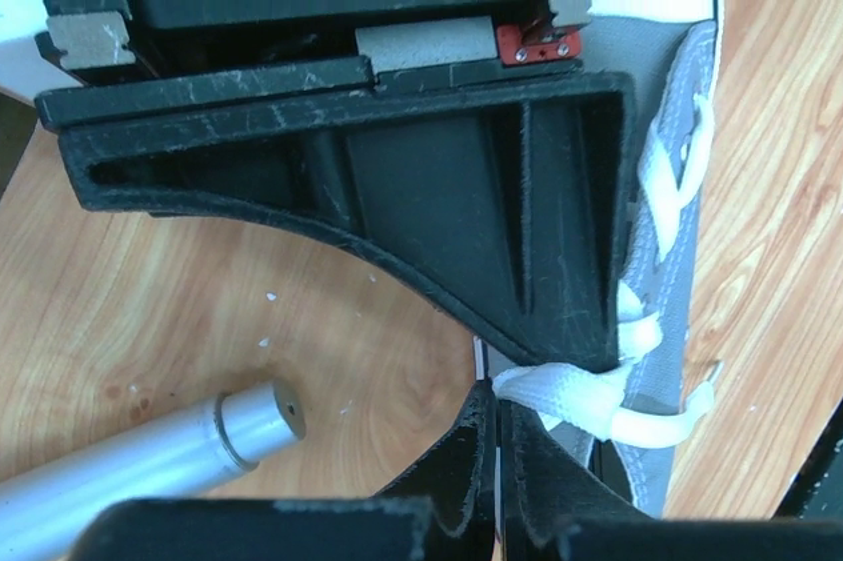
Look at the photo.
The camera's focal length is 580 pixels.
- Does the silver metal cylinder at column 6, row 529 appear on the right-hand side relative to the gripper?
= nope
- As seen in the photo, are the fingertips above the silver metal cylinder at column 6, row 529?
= yep
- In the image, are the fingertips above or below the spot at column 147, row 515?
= above
